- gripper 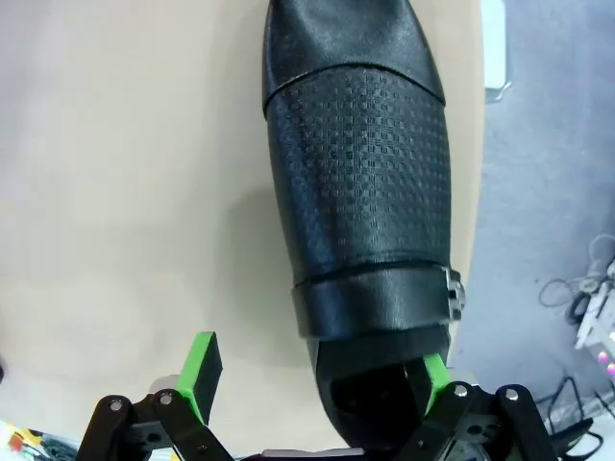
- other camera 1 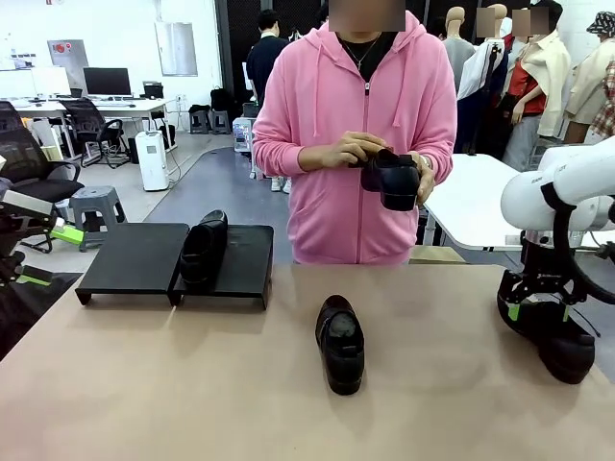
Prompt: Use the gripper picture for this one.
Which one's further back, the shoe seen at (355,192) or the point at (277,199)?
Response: point at (277,199)

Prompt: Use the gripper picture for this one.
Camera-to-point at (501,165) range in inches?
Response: 45

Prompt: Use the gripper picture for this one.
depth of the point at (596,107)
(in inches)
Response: 40

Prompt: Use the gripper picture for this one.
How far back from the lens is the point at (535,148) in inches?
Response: 43

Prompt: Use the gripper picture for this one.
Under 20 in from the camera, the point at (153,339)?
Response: Yes

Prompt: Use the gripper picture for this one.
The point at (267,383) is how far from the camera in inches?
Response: 11

